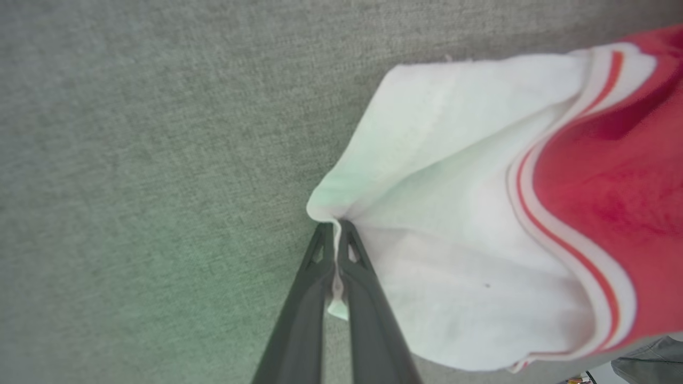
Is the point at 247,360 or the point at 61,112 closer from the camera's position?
the point at 61,112

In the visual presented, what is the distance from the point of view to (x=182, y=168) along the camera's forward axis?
0.260 feet

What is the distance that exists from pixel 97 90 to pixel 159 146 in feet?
0.073

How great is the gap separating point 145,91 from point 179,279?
0.204 ft

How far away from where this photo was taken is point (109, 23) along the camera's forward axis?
0.220 feet

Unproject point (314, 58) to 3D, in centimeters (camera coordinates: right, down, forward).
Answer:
(-0.7, -3.5, 7.4)

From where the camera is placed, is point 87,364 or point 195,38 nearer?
point 195,38

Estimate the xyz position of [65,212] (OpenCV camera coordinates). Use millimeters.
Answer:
(-88, 10, 79)

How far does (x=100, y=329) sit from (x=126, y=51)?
0.098 m

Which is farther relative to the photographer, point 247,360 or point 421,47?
point 247,360

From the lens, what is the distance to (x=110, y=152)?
0.249 feet

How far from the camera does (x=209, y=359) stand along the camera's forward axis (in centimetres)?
10.2

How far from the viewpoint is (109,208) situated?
8.0cm

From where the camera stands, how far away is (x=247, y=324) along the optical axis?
3.89 inches

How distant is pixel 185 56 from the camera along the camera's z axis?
2.79 inches

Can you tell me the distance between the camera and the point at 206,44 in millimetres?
71

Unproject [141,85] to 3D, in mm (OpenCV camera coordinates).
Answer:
(-56, -28, 72)

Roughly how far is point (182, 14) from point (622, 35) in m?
0.137

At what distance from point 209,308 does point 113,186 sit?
53 millimetres

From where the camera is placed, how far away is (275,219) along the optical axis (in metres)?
0.087

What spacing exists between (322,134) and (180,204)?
0.166ft
